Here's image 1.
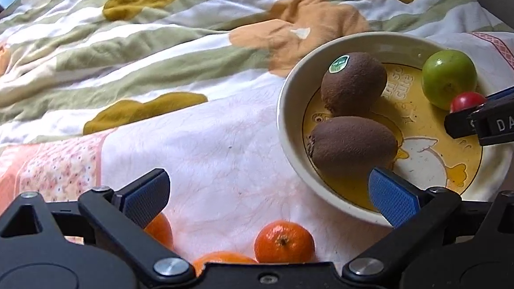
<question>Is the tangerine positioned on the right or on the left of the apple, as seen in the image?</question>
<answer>left</answer>
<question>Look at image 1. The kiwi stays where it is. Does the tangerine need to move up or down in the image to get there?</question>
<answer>up</answer>
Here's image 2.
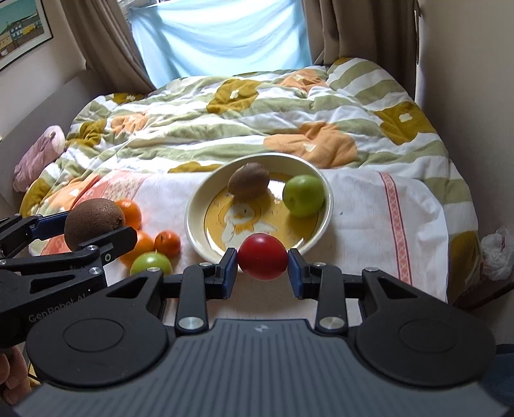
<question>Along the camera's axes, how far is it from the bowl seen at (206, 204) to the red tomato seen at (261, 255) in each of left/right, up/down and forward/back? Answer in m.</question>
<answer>right by 0.083 m / down by 0.021 m / back by 0.226 m</answer>
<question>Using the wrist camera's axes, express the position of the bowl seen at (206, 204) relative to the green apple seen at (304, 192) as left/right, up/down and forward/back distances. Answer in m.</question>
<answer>left by 0.136 m / down by 0.018 m / forward by 0.070 m</answer>
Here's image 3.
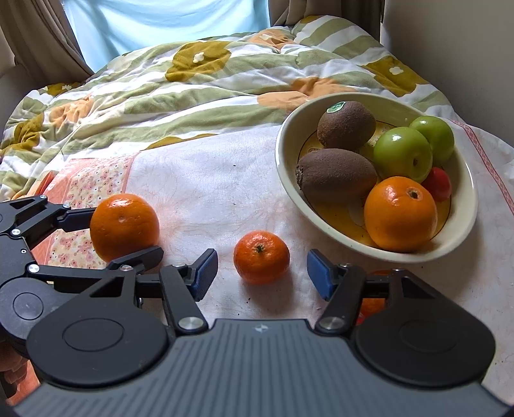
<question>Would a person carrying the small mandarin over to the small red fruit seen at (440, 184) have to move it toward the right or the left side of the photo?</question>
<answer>right</answer>
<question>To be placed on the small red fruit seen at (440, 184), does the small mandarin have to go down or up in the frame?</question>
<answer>up</answer>
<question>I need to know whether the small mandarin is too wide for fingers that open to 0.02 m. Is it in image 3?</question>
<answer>yes</answer>
